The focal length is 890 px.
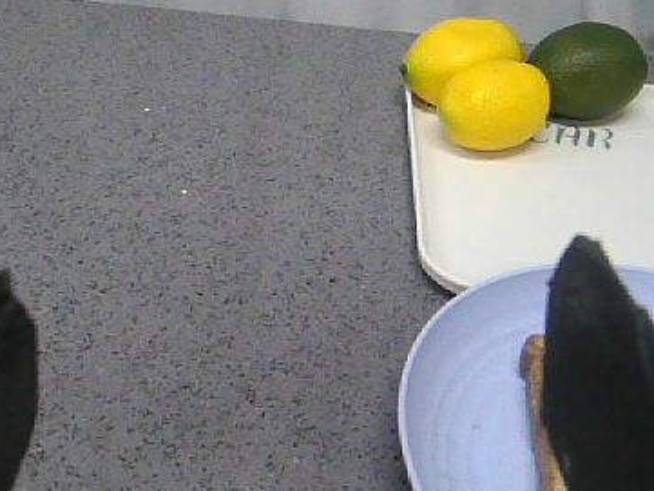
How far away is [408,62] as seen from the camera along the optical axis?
0.610 m

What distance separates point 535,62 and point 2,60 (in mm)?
379

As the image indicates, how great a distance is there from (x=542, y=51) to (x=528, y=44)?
0.148 m

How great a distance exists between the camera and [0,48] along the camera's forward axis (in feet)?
2.116

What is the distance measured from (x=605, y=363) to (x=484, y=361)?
0.317 m

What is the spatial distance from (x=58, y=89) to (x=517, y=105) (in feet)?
1.012

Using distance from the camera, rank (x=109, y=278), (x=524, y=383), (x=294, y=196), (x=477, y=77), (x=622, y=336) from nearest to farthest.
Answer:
(x=622, y=336) → (x=524, y=383) → (x=109, y=278) → (x=294, y=196) → (x=477, y=77)

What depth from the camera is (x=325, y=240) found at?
490mm

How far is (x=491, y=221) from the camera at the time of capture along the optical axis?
0.519m

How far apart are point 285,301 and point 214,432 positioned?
89 mm

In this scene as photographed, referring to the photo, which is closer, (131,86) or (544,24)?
(131,86)

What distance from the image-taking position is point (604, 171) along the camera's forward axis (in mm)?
582

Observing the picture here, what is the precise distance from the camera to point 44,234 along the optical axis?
0.470 metres

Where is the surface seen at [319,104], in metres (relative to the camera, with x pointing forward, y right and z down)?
(0.620, -0.005, -0.100)

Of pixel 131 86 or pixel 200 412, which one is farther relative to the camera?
pixel 131 86

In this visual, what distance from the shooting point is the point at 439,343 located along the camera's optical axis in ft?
1.293

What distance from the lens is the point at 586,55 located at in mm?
595

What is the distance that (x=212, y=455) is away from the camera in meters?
0.365

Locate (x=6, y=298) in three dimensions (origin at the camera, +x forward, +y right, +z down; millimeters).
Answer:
(95, -34, 5)

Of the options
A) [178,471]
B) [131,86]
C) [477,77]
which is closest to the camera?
[178,471]

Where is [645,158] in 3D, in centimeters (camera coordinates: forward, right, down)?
(60.0, 21.4, -5.9)

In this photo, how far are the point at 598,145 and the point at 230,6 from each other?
325 mm

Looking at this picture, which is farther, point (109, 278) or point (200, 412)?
point (109, 278)
